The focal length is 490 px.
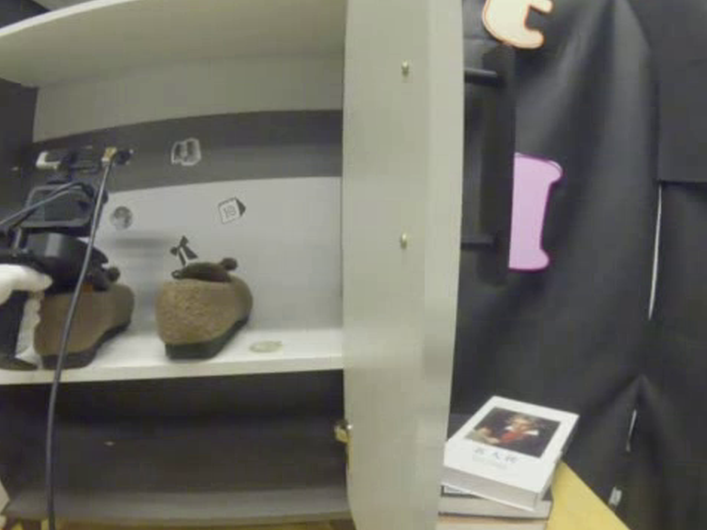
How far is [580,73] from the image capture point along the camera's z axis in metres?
1.00

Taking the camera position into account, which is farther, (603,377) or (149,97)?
(603,377)

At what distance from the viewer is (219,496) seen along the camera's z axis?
47.0cm

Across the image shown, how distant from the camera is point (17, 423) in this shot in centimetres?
50.5

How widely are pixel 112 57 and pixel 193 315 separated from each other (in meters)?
0.48

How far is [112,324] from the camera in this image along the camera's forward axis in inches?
19.24

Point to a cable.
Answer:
(51, 492)

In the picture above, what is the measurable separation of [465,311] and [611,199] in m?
0.48

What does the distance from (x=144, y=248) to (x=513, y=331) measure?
803 mm

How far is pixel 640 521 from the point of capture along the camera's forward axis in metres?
0.94

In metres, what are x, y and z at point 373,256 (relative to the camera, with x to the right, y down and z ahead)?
(0.014, -0.007, 0.324)

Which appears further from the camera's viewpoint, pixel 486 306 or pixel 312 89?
pixel 486 306

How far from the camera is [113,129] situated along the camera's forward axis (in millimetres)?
664

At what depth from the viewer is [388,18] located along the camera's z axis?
265 millimetres

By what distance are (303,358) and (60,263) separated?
0.868 ft

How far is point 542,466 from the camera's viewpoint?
0.59 metres

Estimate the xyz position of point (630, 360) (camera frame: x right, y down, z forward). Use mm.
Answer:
(711, 243, 1044)

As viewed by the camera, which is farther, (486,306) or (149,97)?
(486,306)
